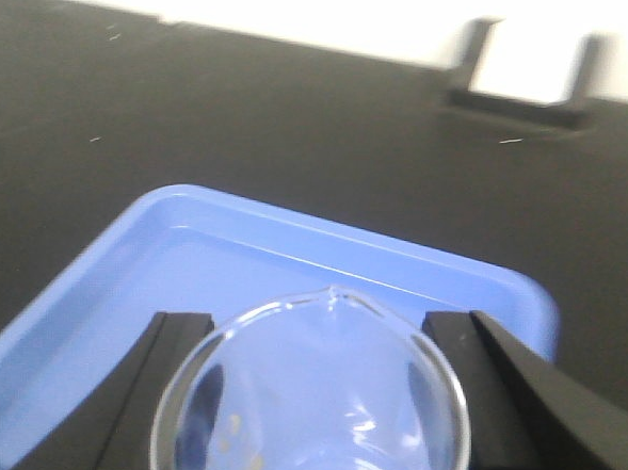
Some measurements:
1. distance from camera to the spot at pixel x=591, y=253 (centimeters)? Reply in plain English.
The estimated depth of the spot at pixel x=591, y=253 from the camera is 43.1 centimeters.
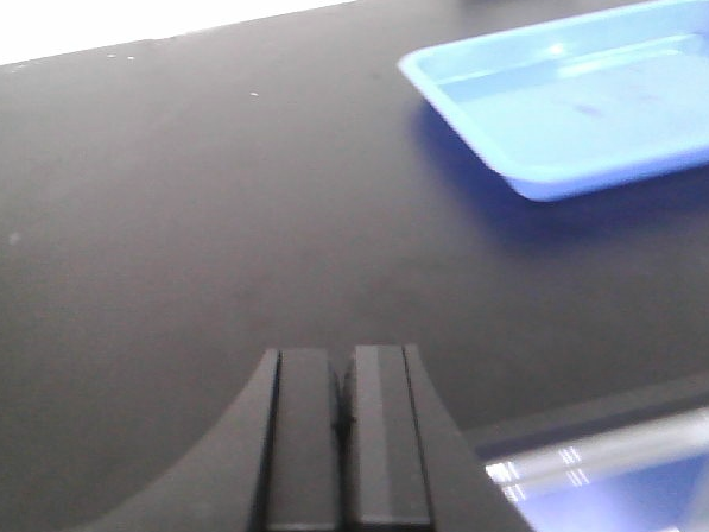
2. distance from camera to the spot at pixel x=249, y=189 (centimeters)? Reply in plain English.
The estimated depth of the spot at pixel x=249, y=189 from the camera is 43.4 centimeters.
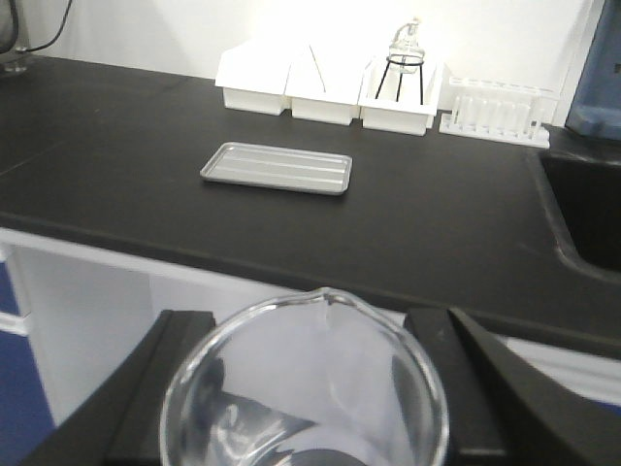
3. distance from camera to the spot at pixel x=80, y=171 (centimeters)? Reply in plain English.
The estimated depth of the spot at pixel x=80, y=171 from the camera is 78.5 centimeters.
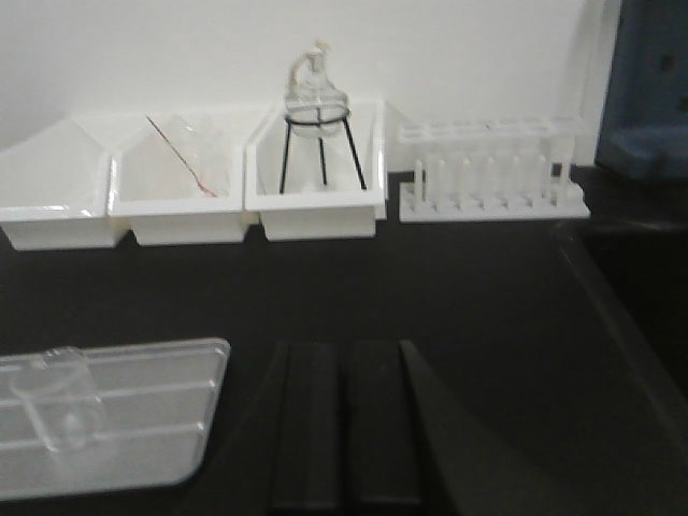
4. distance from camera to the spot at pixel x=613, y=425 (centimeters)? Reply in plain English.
The estimated depth of the spot at pixel x=613, y=425 from the camera is 36.1 centimeters.
